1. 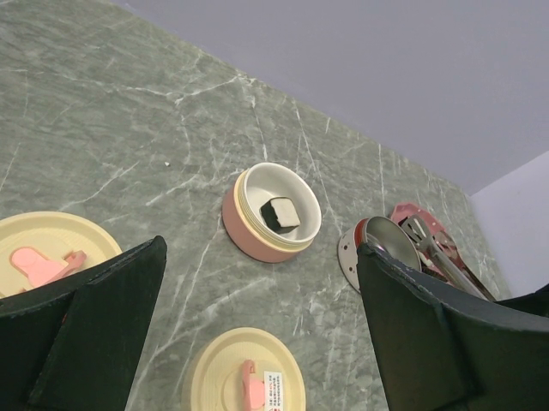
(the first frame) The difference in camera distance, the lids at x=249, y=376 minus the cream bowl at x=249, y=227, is -6.4 centimeters.
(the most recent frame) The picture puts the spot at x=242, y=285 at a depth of 36.9 centimeters.
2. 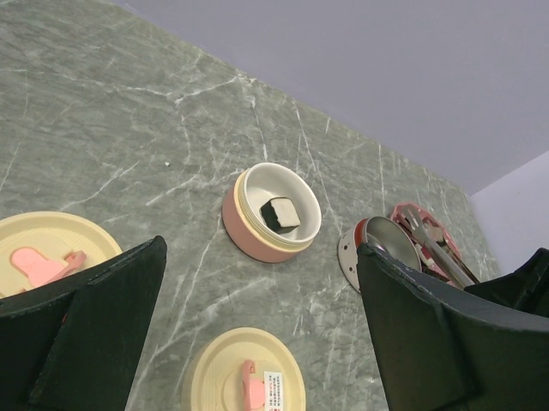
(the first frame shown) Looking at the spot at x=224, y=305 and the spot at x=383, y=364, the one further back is the spot at x=224, y=305.
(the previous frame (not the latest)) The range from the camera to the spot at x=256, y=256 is 38.4 centimeters.
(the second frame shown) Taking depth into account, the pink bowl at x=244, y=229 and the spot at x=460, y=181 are 75.5 centimeters apart.
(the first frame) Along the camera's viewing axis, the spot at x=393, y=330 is 10.3 centimeters out.
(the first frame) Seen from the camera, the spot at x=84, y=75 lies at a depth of 40.0 centimeters.
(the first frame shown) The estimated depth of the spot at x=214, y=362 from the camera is 29.6 centimeters.
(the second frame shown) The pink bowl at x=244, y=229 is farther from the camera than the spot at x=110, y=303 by 26.4 centimeters.
